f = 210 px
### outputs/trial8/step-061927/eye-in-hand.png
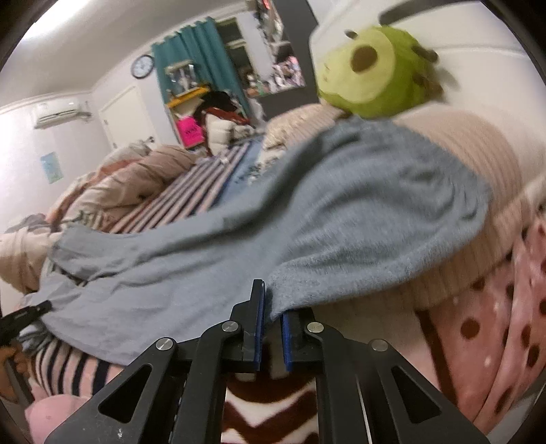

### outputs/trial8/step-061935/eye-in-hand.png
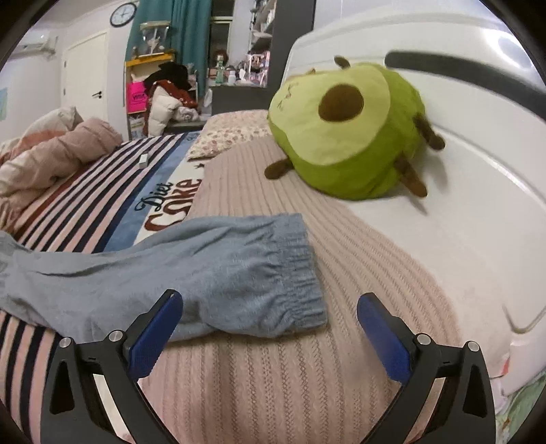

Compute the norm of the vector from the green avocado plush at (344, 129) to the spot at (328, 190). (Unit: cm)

10.4 centimeters

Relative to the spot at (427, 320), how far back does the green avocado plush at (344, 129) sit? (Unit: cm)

16.9 centimeters

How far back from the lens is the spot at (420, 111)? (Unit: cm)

23.3 centimeters

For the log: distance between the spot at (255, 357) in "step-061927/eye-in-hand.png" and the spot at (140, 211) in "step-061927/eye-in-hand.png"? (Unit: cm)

87.6 centimeters

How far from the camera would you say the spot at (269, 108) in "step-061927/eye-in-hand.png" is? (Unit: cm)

125.5 centimeters

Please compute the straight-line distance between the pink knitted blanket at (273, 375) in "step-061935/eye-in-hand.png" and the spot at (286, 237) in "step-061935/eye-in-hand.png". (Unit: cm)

10.0 centimeters

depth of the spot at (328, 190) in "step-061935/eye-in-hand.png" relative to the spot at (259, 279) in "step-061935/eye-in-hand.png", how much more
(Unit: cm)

19.0 centimeters

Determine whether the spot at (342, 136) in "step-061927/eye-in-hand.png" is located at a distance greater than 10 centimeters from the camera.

yes

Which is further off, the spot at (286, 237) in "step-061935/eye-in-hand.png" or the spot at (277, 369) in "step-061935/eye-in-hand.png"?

the spot at (286, 237) in "step-061935/eye-in-hand.png"

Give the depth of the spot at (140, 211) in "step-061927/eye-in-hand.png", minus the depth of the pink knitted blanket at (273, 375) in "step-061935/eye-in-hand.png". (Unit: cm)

64.0 centimeters

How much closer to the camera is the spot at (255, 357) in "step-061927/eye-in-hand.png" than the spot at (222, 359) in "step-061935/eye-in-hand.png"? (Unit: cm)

6.1 centimeters

